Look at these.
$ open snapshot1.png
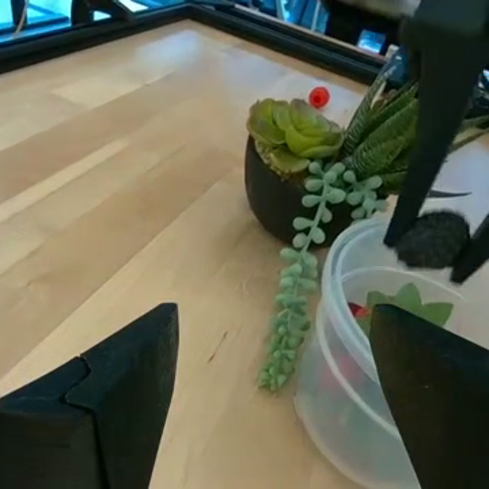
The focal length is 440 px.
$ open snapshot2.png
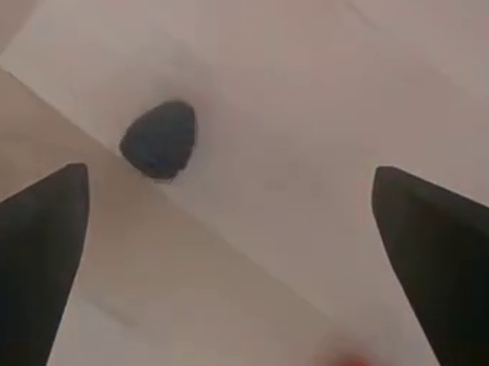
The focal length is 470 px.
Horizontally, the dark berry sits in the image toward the left.
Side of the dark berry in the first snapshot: right.
